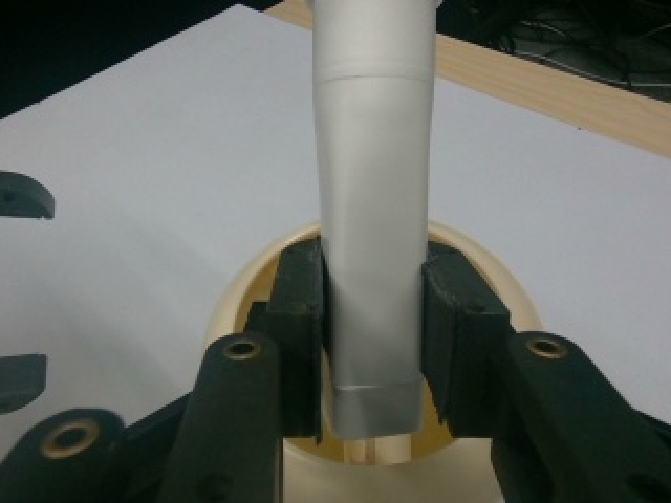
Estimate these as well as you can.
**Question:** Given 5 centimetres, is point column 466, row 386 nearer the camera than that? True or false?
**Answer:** False

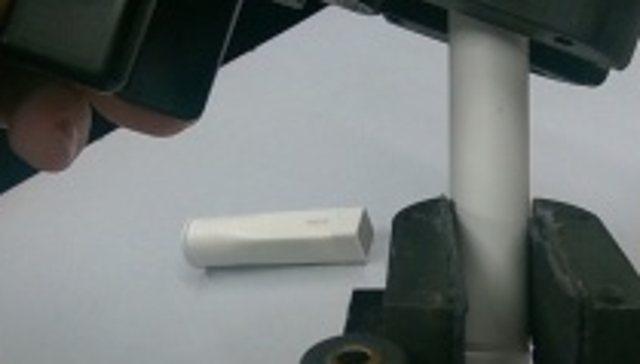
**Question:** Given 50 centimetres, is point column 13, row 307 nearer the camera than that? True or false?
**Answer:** True

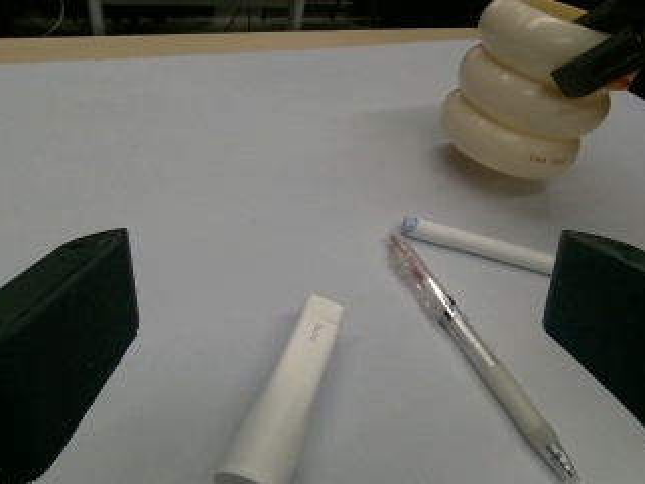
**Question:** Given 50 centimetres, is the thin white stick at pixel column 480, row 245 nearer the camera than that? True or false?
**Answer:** True

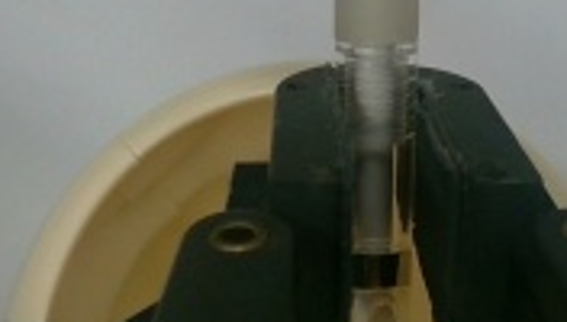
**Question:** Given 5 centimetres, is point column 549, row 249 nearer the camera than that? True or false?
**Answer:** False

